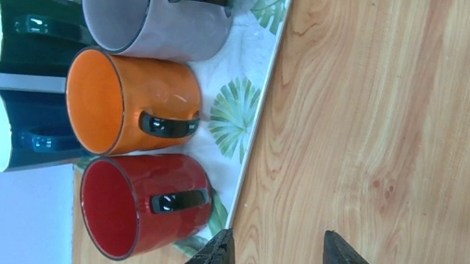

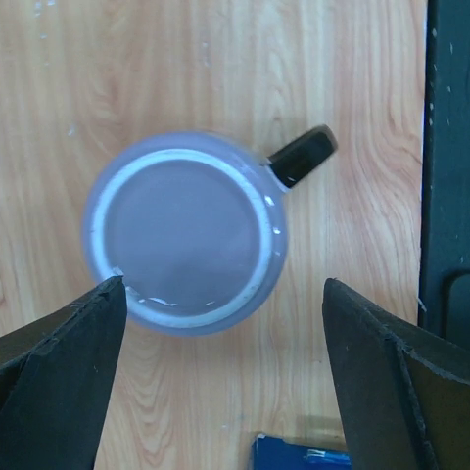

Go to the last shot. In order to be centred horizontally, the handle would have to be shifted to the left.
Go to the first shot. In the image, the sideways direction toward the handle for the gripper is left.
